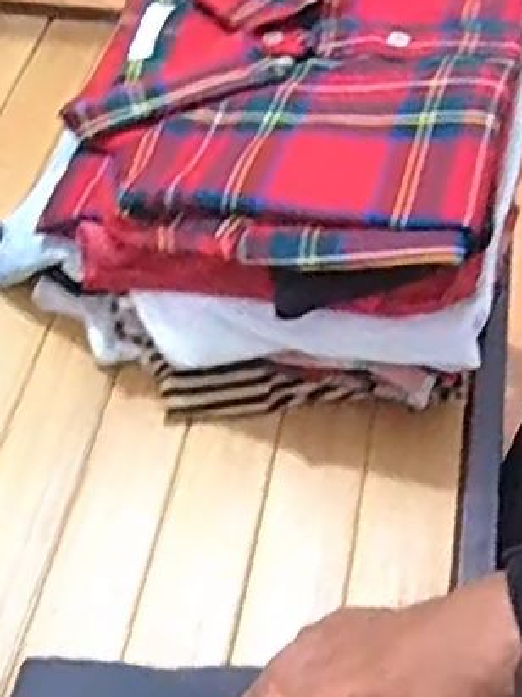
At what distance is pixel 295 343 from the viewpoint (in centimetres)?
52.5

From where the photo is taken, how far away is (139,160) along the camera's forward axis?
1.828 ft

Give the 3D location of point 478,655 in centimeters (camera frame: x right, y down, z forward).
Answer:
(7.6, 10.6, 37.0)

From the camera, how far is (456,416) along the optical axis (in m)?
0.549

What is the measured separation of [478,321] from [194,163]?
0.556ft

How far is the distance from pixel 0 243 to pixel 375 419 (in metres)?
0.246

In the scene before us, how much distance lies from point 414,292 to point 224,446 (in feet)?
0.452

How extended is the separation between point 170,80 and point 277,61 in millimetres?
63

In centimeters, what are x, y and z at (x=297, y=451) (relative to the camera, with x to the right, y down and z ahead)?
(2.0, 5.4, 55.7)

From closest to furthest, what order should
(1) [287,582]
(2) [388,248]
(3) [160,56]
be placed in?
1. (2) [388,248]
2. (1) [287,582]
3. (3) [160,56]

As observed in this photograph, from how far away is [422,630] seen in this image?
390 millimetres

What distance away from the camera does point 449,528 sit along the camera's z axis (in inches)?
21.19

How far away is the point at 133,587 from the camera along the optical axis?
1.738ft

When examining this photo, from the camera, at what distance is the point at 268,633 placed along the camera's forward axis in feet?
1.734

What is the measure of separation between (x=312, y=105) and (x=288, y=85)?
26 mm

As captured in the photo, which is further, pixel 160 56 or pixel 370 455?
pixel 160 56

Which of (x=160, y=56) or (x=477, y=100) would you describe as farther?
(x=160, y=56)

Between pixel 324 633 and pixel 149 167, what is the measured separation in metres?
0.259

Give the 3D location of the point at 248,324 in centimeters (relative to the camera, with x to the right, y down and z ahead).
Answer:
(-0.6, -1.3, 53.0)

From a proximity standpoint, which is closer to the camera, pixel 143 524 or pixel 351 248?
pixel 351 248

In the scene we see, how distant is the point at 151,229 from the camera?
20.57 inches

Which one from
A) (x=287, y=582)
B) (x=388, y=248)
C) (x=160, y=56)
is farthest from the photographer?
(x=160, y=56)

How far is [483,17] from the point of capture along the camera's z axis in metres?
0.568
